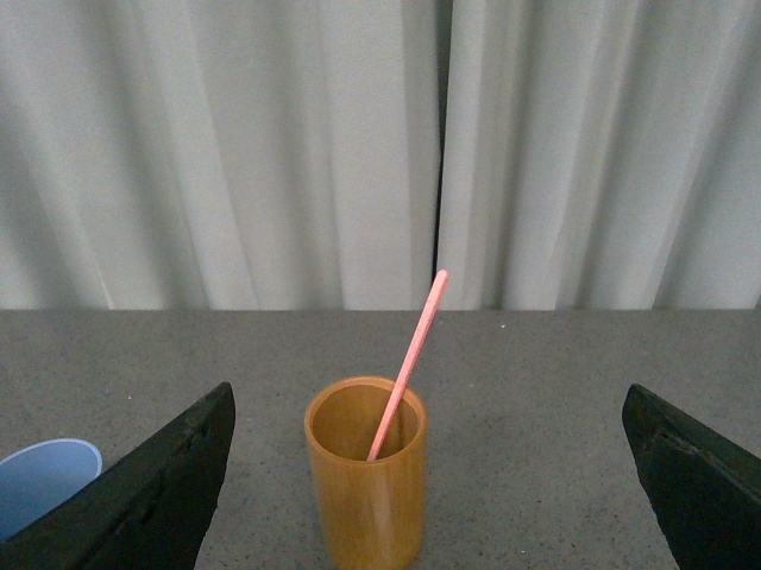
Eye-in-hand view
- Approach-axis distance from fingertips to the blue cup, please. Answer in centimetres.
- The remaining forward travel before the fingers are even with the blue cup is 13.9 cm.
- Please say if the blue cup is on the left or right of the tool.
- To grasp the blue cup, the jaws have to slide left.
